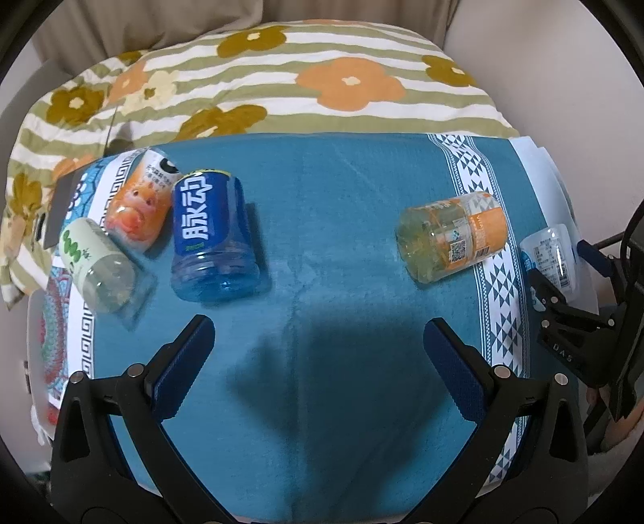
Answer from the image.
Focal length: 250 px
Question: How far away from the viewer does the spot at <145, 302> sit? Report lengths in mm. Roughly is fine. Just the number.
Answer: 186

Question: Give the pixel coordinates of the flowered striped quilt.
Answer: <261, 77>

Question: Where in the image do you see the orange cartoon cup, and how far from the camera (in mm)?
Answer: <141, 202>, 167 millimetres

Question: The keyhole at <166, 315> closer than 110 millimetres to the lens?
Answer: not in view

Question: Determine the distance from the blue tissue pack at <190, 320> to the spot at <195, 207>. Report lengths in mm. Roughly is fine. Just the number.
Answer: not found

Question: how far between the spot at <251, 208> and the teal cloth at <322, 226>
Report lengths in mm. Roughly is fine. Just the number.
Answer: 67

